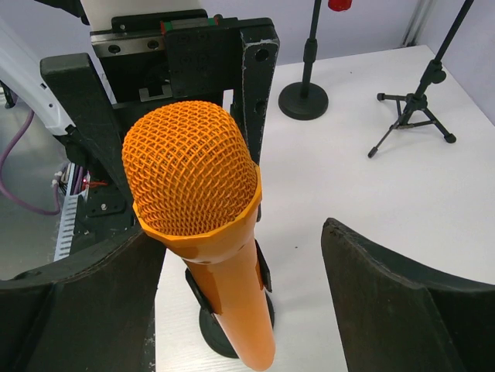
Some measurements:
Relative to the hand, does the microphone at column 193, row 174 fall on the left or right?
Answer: left
